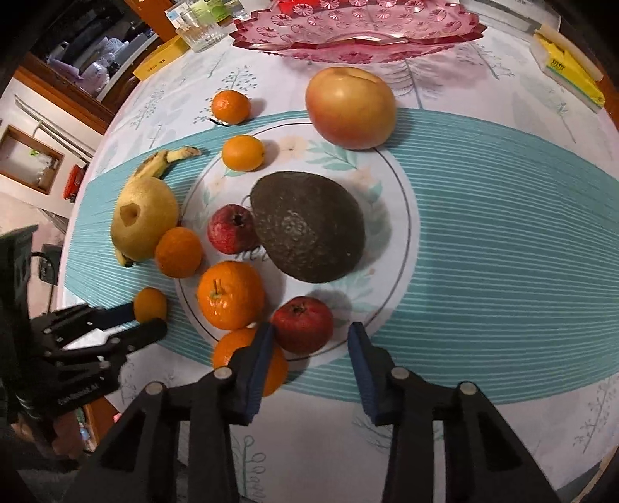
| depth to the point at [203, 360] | 17 cm |
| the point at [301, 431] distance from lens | 14 cm |
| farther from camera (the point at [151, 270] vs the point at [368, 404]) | the point at [151, 270] |
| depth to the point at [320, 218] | 11 cm |
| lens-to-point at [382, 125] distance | 12 cm |
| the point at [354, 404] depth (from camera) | 13 cm |
